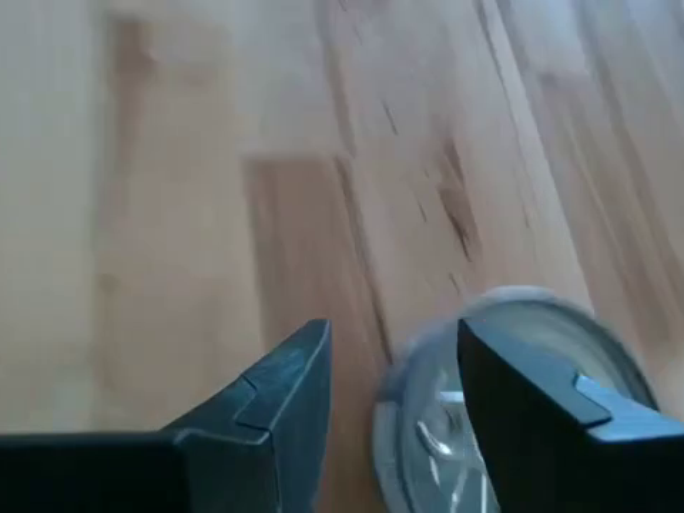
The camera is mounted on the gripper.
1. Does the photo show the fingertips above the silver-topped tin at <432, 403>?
yep
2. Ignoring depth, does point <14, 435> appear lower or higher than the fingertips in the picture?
lower
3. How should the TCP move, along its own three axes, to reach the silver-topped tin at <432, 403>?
1.4 cm right, 4.5 cm down and 3.3 cm forward
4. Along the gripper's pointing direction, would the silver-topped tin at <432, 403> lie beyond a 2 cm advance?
yep
